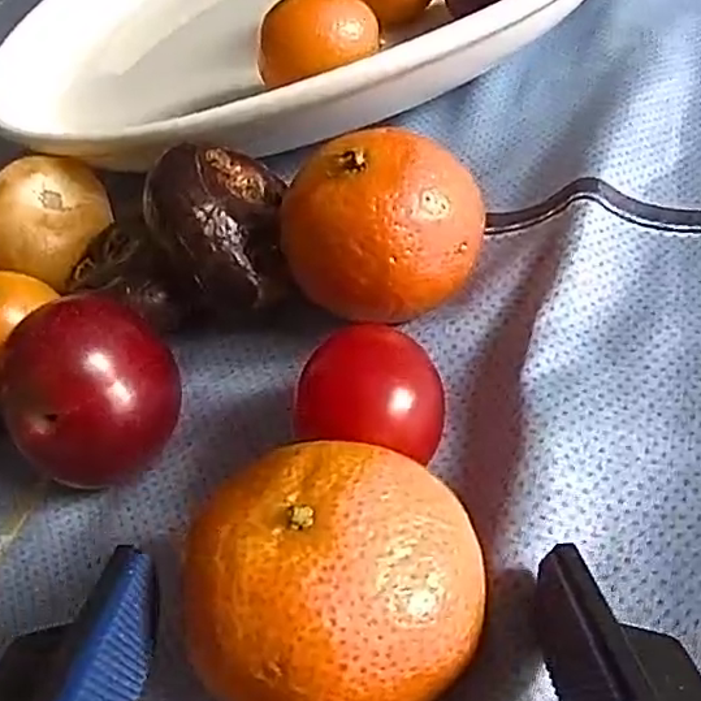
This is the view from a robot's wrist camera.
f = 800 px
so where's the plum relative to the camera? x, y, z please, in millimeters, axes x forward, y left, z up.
(154, 51, -6)
